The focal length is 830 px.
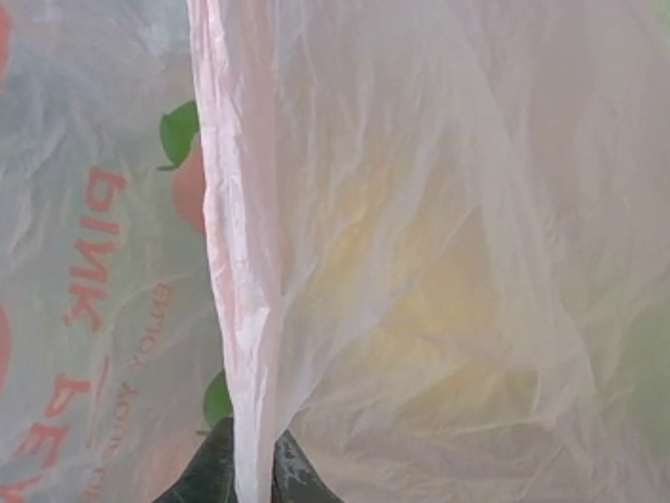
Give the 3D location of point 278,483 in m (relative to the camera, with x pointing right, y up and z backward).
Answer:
(-0.008, -0.030, -0.105)

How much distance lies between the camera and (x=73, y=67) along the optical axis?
0.775 feet

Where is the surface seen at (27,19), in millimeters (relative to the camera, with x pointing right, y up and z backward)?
(-87, 65, -229)

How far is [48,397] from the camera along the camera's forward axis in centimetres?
25.0

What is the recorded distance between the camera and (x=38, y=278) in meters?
0.249

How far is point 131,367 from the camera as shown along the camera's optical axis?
0.856 ft

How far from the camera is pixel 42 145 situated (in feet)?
0.796

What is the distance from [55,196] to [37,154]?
14 mm

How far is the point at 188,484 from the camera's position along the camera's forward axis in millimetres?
103

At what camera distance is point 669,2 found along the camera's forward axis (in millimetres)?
357

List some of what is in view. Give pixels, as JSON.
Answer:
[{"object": "bag", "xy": [433, 209]}]

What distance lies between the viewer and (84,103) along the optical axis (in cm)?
24.1
